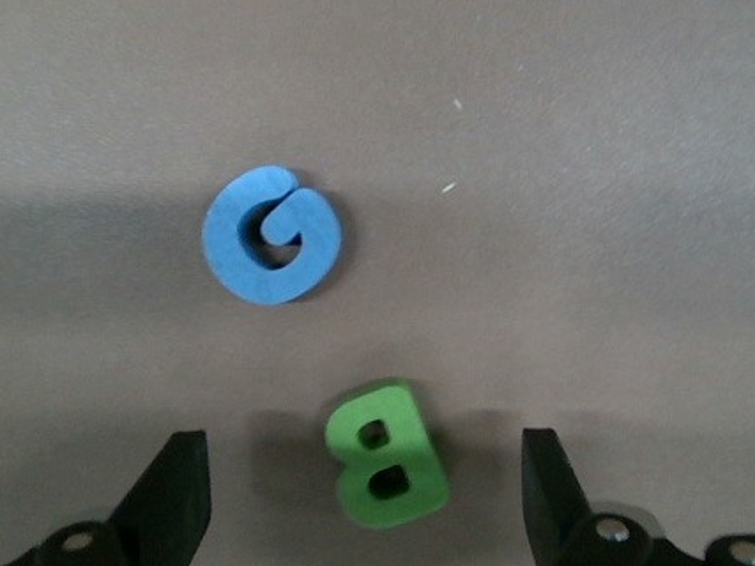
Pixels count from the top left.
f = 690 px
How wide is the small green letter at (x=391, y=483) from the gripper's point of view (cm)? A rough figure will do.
The width of the small green letter at (x=391, y=483) is 2 centimeters.

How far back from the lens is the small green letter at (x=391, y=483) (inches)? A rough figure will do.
The small green letter at (x=391, y=483) appears at a camera distance of 7 inches.

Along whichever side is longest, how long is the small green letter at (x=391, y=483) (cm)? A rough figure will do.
The physical length of the small green letter at (x=391, y=483) comes to roughly 3 centimeters.

